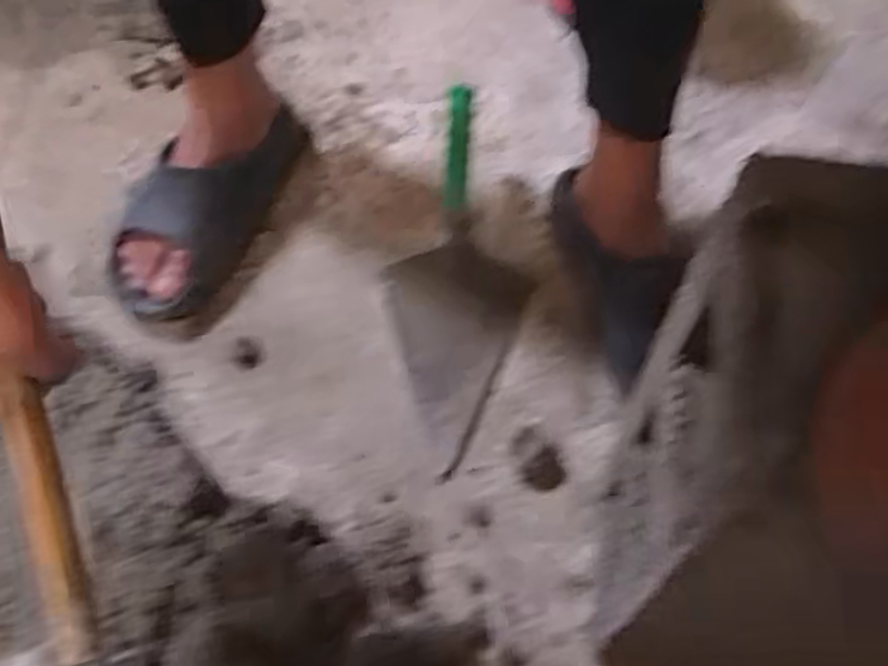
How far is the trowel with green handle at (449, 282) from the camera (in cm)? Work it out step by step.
Endpoints: (466, 85), (439, 479)
Physical size ≈ 35.7 cm
Apparent size = √((466 - 439)² + (479 - 85)²) = 395 px
Focal length ≈ 860 px
Depth = focal length × physical size / apparent size = 860 × 35.7 / 395 = 77.7 cm
